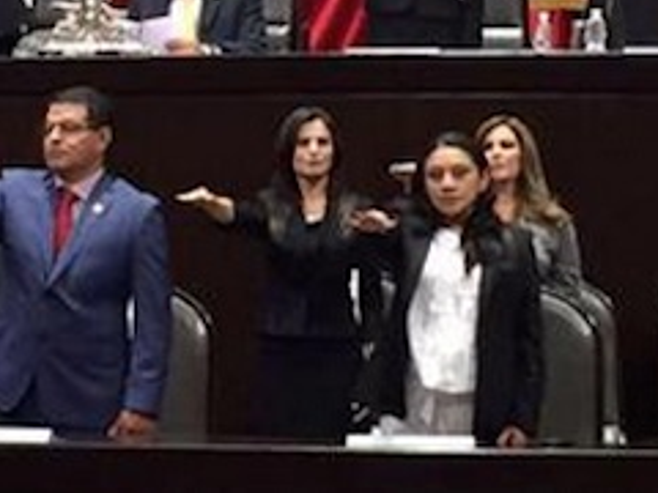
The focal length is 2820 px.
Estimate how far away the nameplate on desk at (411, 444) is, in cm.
555.3
